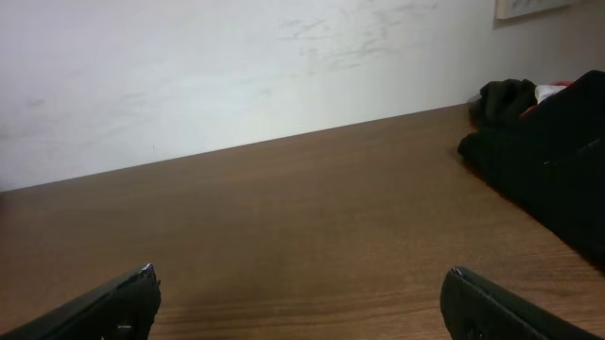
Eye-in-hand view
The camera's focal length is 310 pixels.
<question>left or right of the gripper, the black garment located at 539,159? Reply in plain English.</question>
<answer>With the gripper as reference, the black garment located at 539,159 sits to the right.</answer>
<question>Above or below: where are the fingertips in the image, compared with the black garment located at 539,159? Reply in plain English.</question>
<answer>In the image, the fingertips are below the black garment located at 539,159.</answer>
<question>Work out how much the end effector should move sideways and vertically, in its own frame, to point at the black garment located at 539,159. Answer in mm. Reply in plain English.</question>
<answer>The alignment correction needed for the black garment located at 539,159 in gripper coordinates is 279mm right and 66mm down.</answer>
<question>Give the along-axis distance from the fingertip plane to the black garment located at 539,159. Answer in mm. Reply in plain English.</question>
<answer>The fingertips would draw even with the black garment located at 539,159 after a forward move of 259mm.</answer>
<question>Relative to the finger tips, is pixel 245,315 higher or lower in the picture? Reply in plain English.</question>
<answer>In the picture, pixel 245,315 appears lower than the finger tips.</answer>
